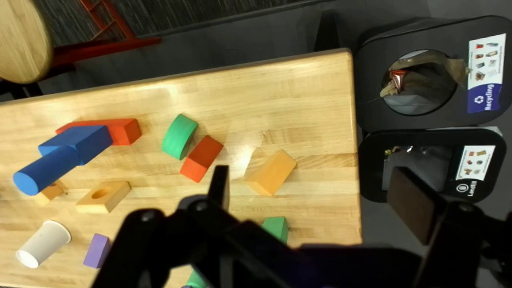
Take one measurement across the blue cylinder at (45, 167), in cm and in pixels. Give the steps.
Real size ≈ 3.7 cm
Opposite edges: (40, 158), (54, 181)
Size in the image = √((54 - 40)² + (181 - 158)²) = 27 px
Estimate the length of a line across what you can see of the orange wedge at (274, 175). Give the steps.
Real size ≈ 4.7 cm
Opposite edges: (262, 164), (283, 183)
Size in the image = √((283 - 262)² + (183 - 164)²) = 28 px
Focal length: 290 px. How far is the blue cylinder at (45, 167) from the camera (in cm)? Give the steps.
Depth = focal length · real size / size in the image = 290 · 3.7 / 27 = 39.7 cm
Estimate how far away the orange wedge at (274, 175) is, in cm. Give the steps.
Depth = focal length · real size / size in the image = 290 · 4.7 / 28 = 48.7 cm
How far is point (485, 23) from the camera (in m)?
0.738
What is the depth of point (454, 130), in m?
0.858
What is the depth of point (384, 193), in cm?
103.3
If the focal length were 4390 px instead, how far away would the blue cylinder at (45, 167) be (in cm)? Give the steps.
Depth = focal length · real size / size in the image = 4390 · 3.7 / 27 = 601.6 cm
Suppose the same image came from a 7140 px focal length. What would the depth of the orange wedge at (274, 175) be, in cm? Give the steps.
Depth = focal length · real size / size in the image = 7140 · 4.7 / 28 = 1198.5 cm
